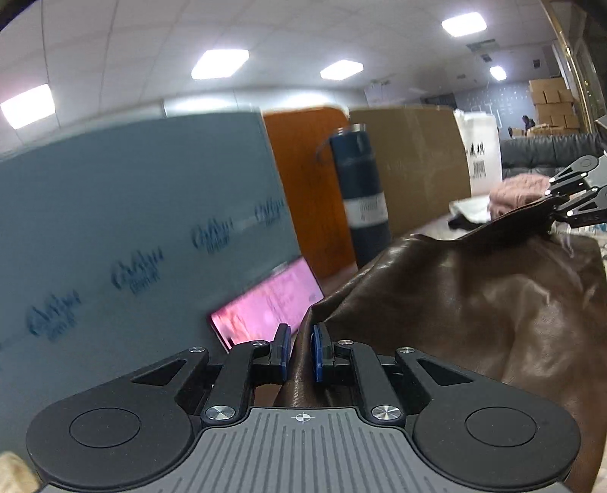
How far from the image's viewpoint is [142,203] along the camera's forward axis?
0.706 ft

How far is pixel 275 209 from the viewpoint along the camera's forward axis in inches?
13.51

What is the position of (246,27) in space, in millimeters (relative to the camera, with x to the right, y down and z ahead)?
(-614, -2430, 2156)

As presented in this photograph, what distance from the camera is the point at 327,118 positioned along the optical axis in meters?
0.406

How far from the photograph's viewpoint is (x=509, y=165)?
145.3 centimetres

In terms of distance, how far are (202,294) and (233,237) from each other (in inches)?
2.72

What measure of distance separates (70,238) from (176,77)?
3769 millimetres

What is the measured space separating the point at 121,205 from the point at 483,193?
0.952m

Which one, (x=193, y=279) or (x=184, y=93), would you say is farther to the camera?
(x=184, y=93)

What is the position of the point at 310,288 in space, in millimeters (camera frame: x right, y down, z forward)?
(6, 35, 362)

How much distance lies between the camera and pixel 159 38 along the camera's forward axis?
70.52 inches

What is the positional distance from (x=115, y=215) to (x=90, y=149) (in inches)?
2.53

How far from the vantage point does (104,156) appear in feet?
0.604

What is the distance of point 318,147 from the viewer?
40.2 cm

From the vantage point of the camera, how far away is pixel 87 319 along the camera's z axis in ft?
0.568

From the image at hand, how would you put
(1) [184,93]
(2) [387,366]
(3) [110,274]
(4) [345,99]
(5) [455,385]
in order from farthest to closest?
(4) [345,99]
(1) [184,93]
(3) [110,274]
(2) [387,366]
(5) [455,385]

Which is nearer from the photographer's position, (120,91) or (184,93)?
(120,91)

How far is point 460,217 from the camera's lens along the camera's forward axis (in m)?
0.519

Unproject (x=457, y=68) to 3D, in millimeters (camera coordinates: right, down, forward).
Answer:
(2934, -3727, 3952)

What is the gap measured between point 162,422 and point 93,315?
0.186 m

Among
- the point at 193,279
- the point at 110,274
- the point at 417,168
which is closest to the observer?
the point at 110,274

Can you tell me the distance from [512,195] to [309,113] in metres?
0.355

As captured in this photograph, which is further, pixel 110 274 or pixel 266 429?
pixel 110 274
